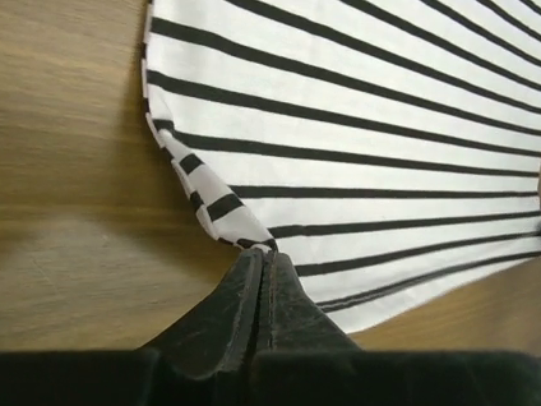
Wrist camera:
From the viewpoint of this photo, the spot at pixel <38, 78> is 15.1 centimeters away.
The spot at pixel <142, 56> sits 17.2 centimeters from the camera.
The distance from the camera to the spot at pixel <163, 84> is 18.0 centimeters.
The nearer to the camera, of the spot at pixel <115, 179> and the spot at pixel <407, 190>, is the spot at pixel <115, 179>.
